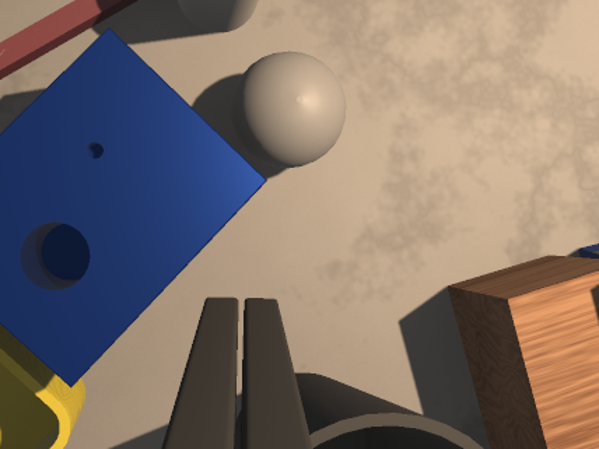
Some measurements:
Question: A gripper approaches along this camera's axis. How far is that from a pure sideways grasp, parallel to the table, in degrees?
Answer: 78 deg

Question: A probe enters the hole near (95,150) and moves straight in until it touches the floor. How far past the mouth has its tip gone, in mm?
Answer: 5 mm

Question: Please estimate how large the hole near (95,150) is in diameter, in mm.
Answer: 5 mm

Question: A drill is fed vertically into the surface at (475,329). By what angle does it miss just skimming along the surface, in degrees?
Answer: 0 deg

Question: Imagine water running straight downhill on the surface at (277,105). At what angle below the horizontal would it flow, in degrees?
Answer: 21 deg

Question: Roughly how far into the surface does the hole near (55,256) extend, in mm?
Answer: 30 mm

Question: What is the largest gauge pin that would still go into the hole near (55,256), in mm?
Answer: 18 mm

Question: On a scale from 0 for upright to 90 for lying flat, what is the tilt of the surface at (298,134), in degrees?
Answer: 56 deg

